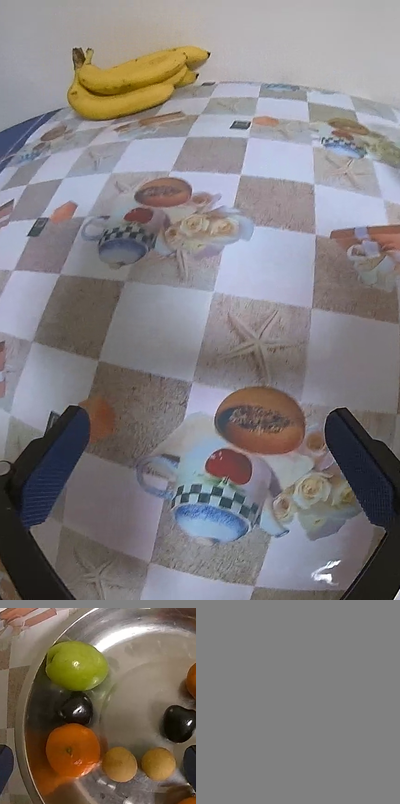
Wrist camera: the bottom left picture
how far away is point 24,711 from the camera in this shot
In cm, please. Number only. 15.4
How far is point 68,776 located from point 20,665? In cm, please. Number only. 11.9
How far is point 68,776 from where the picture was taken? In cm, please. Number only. 15.1
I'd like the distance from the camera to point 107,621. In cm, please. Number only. 17.8
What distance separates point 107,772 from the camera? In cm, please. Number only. 14.9
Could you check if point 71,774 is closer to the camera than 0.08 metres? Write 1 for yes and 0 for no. 0
